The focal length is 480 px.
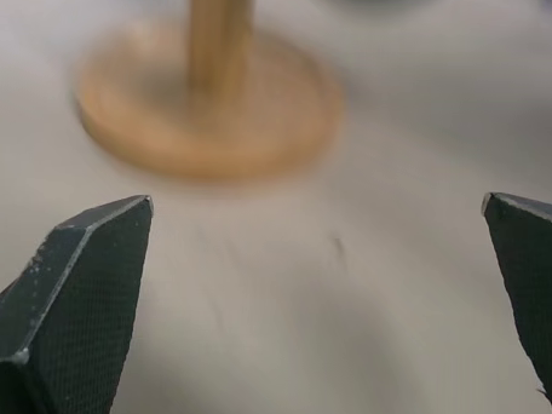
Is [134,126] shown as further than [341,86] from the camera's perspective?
No

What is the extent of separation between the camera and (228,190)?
0.548 ft

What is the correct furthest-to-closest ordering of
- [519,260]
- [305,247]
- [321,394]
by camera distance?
[305,247] → [321,394] → [519,260]

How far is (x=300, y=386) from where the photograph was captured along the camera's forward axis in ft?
0.392

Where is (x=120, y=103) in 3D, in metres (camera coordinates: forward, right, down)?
(0.177, -0.058, -0.039)

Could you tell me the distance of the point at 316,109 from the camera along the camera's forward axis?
0.661ft

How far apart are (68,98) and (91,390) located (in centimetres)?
14.7

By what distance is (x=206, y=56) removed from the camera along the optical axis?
193 mm

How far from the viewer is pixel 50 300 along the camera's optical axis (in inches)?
2.44

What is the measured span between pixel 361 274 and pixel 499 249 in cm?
5.6

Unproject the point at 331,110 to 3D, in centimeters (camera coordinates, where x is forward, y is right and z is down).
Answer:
(20.8, 2.4, -4.2)

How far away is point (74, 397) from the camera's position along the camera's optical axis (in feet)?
0.217

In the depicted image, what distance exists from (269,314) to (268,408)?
2.7cm

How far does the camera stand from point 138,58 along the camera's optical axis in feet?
0.651

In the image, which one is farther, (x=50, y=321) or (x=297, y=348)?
(x=297, y=348)

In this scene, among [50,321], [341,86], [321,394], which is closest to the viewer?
[50,321]

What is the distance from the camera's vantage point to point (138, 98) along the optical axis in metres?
0.181

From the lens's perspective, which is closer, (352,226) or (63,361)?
(63,361)

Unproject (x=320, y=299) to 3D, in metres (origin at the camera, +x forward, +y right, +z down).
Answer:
(0.139, 0.013, 0.027)

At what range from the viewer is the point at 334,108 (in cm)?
21.0

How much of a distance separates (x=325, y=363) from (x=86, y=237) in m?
0.076

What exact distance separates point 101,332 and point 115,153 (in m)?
0.108

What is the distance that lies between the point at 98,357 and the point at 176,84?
0.139m
